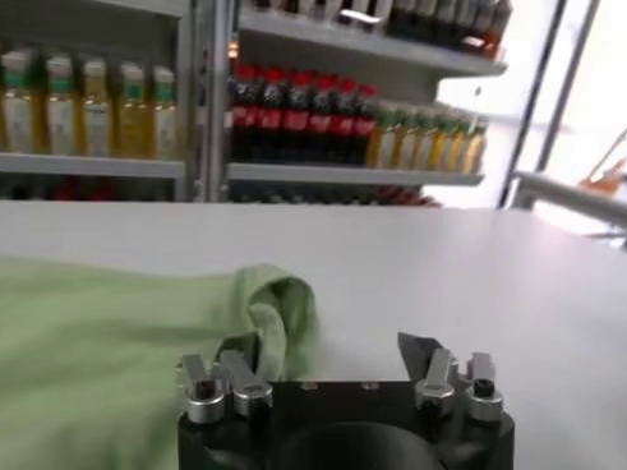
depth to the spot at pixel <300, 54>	138 cm
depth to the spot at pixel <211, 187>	96 cm
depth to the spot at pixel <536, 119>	230 cm
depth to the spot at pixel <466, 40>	129 cm
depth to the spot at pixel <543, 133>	235 cm
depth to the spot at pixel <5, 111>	85 cm
